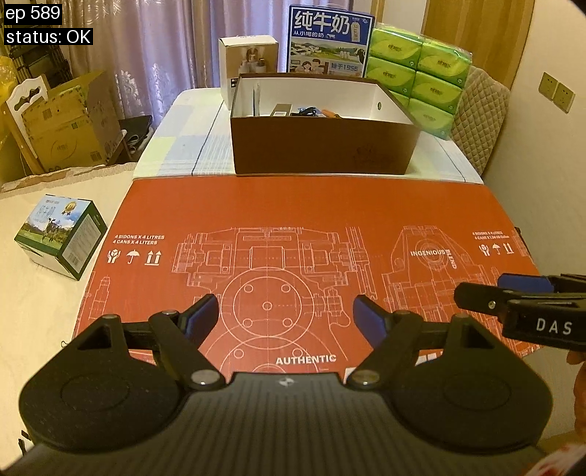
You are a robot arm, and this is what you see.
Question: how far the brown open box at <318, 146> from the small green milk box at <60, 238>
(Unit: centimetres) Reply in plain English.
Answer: Straight-line distance, the brown open box at <318, 146> to the small green milk box at <60, 238>: 68.5 centimeters.

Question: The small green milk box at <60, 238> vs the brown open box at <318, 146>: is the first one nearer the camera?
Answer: No.

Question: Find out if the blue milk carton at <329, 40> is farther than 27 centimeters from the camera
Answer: Yes.

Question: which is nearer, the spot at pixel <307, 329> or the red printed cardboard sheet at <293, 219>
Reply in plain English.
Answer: When the spot at pixel <307, 329> and the red printed cardboard sheet at <293, 219> are compared by distance to the camera, the closer is the spot at pixel <307, 329>.

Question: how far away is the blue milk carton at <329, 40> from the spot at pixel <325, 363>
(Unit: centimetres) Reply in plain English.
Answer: The spot at pixel <325, 363> and the blue milk carton at <329, 40> sit about 73.4 centimeters from each other.

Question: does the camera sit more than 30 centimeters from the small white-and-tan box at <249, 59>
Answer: Yes.

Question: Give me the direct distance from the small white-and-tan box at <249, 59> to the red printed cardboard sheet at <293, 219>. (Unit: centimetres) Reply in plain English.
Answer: Straight-line distance, the small white-and-tan box at <249, 59> to the red printed cardboard sheet at <293, 219>: 43.3 centimeters.

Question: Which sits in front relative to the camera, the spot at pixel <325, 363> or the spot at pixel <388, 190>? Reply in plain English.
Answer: In this photo, of the spot at pixel <325, 363> and the spot at pixel <388, 190>, the one closer to the camera is the spot at pixel <325, 363>.

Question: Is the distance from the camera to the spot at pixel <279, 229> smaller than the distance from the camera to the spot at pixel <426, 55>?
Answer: Yes.

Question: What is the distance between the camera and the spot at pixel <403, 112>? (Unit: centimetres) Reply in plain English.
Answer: From where the picture was taken, the spot at pixel <403, 112> is about 48.5 centimeters away.

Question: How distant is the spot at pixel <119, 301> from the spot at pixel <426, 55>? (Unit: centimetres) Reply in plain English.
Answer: The segment joining the spot at pixel <426, 55> and the spot at pixel <119, 301> has a length of 80.0 centimeters.

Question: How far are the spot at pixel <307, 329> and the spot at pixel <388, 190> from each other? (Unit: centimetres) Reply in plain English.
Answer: The segment joining the spot at pixel <307, 329> and the spot at pixel <388, 190> has a length of 31.0 centimeters.

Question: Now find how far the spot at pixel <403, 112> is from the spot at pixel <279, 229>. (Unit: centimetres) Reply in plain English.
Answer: The spot at pixel <279, 229> and the spot at pixel <403, 112> sit about 35.5 centimeters from each other.

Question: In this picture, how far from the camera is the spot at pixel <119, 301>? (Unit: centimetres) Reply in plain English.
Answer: The depth at the spot at pixel <119, 301> is 31.2 centimeters.

